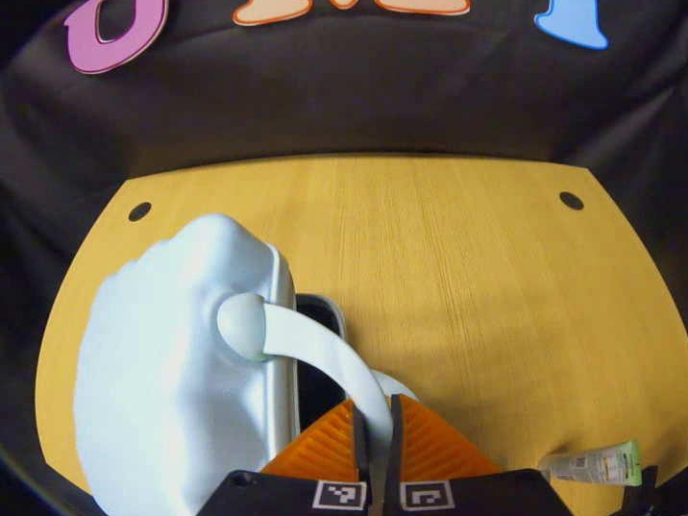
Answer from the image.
Operator: depth of point (440, 485)
[millimeters]
Robot: 60
Operator: depth of point (491, 306)
[millimeters]
Robot: 291
Operator: depth of point (188, 314)
[millimeters]
Robot: 135
